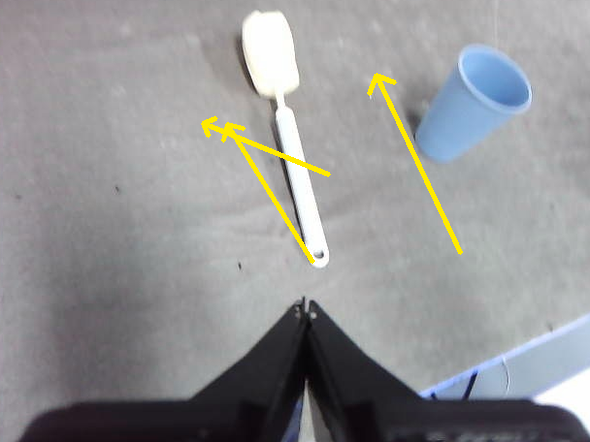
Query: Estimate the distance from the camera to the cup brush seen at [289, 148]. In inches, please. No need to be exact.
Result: Looks like 17 inches.
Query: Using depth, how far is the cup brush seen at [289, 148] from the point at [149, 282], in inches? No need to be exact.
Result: 7 inches
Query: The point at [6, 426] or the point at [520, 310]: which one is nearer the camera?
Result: Going with the point at [6, 426].
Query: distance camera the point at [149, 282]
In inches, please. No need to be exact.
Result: That's 14 inches.
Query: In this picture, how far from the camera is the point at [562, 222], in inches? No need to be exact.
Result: I'd say 20 inches.
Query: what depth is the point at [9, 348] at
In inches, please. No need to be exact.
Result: Depth: 12 inches.
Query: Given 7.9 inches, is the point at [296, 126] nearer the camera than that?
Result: Nope.
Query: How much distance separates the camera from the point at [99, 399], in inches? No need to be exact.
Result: I'd say 12 inches.
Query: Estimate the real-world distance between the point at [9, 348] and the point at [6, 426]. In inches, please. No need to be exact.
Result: About 2 inches, straight-line.
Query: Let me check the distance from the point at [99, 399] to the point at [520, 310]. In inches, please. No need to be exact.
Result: My estimate is 15 inches.
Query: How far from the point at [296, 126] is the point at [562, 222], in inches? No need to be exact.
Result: It's about 13 inches.
